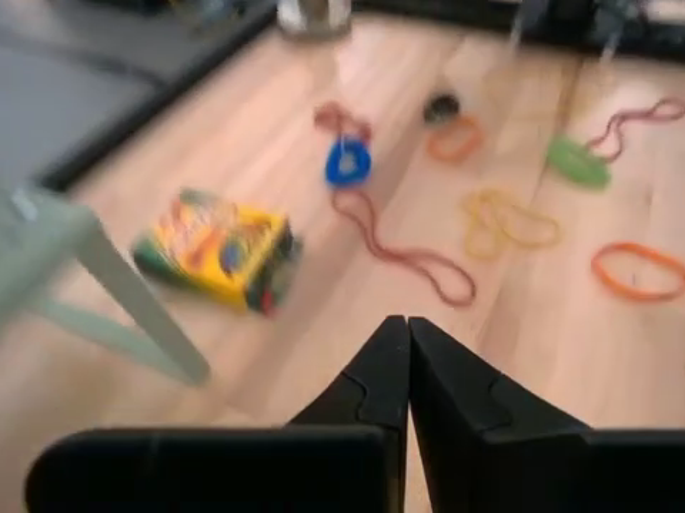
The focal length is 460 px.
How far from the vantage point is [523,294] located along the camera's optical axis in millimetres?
326

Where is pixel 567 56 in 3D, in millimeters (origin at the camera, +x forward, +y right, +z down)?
(530, 265, -236)

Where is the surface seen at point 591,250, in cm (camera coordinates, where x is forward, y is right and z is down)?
(34.7, 19.3, -0.5)

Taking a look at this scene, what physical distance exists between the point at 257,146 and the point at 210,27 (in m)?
2.37

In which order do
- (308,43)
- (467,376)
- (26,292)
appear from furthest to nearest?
(308,43), (26,292), (467,376)

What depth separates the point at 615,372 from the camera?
0.929 feet

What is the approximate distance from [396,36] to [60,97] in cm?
209.6

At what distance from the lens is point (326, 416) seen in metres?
0.06

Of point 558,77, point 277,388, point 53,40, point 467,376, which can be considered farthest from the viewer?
point 53,40

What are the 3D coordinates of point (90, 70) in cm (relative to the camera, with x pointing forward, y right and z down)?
(227.6, -121.0, -89.5)

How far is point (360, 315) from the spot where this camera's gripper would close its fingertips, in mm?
218

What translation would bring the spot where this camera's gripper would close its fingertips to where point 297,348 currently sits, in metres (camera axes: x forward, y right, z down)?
(0.204, -0.046, 0.042)

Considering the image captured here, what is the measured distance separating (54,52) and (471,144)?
2717mm

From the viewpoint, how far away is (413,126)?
46.4 centimetres

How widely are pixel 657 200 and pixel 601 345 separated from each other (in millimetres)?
163

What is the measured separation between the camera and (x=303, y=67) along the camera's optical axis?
55.0 centimetres

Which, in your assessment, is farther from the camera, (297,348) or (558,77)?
(558,77)

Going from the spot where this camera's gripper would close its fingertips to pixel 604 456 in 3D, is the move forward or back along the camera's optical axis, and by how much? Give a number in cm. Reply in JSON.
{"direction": "back", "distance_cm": 7.5}

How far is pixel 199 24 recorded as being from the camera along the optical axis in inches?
98.88

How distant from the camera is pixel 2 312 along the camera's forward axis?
168 mm

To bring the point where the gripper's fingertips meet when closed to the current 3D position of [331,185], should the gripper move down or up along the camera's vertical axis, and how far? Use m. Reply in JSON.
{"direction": "up", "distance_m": 0.083}

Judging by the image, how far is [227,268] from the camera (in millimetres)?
329

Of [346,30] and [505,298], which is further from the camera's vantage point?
[346,30]

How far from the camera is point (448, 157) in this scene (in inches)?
16.85

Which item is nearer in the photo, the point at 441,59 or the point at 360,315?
the point at 360,315

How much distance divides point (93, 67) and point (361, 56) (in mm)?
2232

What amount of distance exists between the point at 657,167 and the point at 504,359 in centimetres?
25.4
